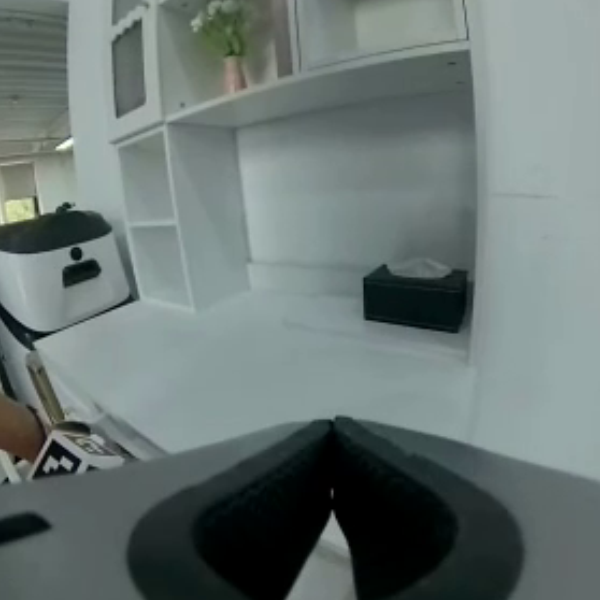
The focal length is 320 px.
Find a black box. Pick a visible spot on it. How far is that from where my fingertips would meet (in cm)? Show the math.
Where the fingertips would meet: pixel (314, 416), depth ~ 10.7 cm
Black box: pixel (416, 297), depth ~ 62.4 cm
Ahead = object depth - fingertip depth = 62.4 - 10.7 = 51.7 cm
Right of the fingertips ~ 16.6 cm
Down from the fingertips ~ 1.5 cm
Total distance = sqrt(ahead**2 + right**2 + down**2) = sqrt(51.7**2 + 16.6**2 + 1.5**2) = 54.3 cm
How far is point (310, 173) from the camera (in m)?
0.828
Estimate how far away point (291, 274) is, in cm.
92.1
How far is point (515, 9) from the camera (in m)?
0.491
